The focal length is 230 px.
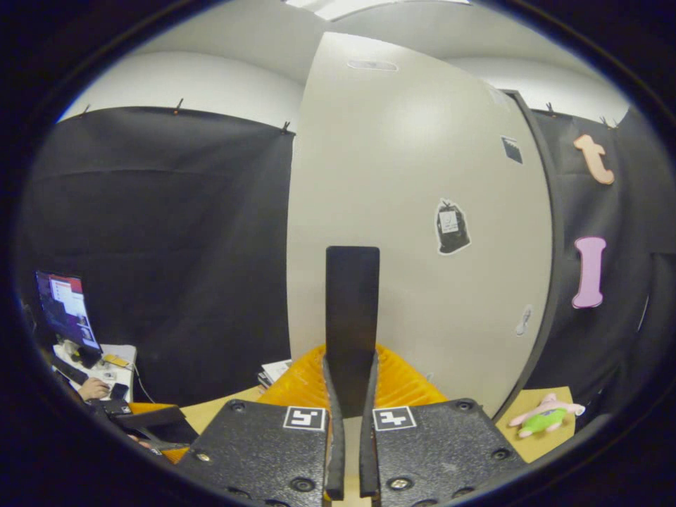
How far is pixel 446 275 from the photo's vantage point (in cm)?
15.9

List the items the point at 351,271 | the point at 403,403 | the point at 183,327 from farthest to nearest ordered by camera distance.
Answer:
1. the point at 183,327
2. the point at 351,271
3. the point at 403,403

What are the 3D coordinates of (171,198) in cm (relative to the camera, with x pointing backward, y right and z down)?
(-37.2, -35.7, -13.5)

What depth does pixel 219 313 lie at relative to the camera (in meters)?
0.487

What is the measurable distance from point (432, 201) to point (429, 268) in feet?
0.197

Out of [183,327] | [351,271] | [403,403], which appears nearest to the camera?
[403,403]

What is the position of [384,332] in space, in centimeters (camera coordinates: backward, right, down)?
(-15.6, 3.5, 6.7)

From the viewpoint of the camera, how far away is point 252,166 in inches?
20.54

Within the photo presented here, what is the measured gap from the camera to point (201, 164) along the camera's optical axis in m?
0.415

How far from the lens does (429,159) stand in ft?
0.528

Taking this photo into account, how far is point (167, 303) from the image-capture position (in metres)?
0.365

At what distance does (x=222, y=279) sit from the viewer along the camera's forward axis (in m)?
0.496

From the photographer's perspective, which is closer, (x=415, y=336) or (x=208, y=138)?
(x=415, y=336)

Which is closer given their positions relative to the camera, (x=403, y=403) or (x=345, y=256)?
(x=403, y=403)

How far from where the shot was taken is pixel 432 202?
16.1 centimetres

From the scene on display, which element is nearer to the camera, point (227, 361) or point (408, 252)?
point (408, 252)

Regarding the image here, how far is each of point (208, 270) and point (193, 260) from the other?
47mm

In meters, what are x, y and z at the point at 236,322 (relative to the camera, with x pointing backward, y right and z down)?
(-0.523, -0.266, 0.200)

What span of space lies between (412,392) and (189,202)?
1.753ft

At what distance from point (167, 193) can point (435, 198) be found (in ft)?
1.621

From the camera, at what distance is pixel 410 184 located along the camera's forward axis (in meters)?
0.163

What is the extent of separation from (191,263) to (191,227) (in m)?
0.091

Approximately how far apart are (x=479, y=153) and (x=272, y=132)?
56.4 cm
